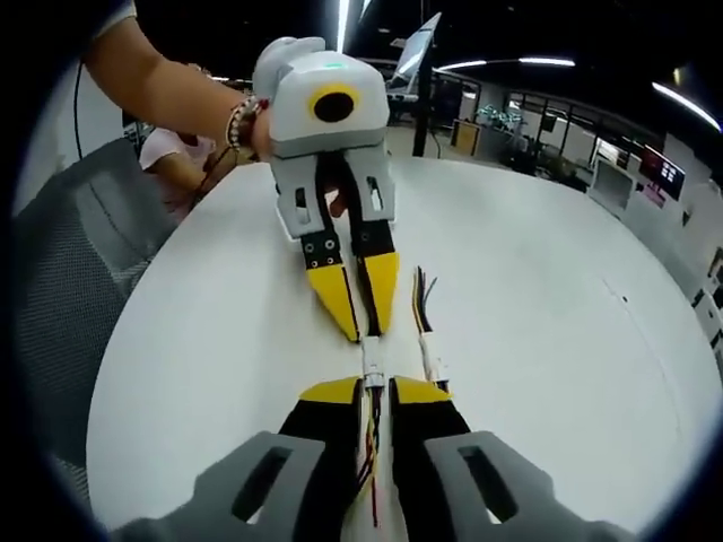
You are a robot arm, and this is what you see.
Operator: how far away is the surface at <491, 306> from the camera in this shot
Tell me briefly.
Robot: In this image, the depth of the surface at <491, 306> is roughly 174 millimeters.
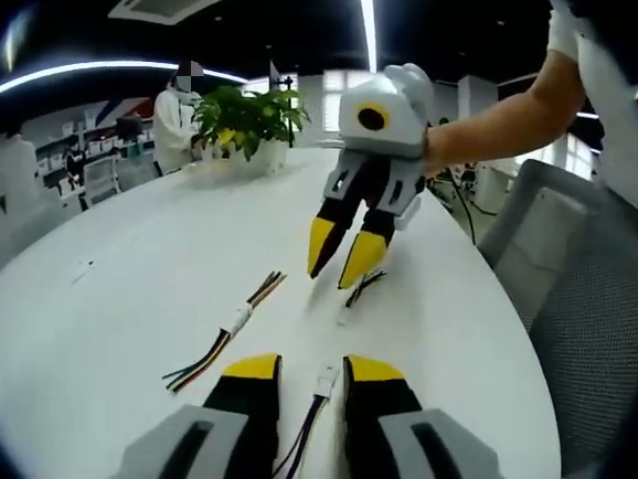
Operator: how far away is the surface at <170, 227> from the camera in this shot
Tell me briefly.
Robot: In this image, the depth of the surface at <170, 227> is roughly 365 millimeters.
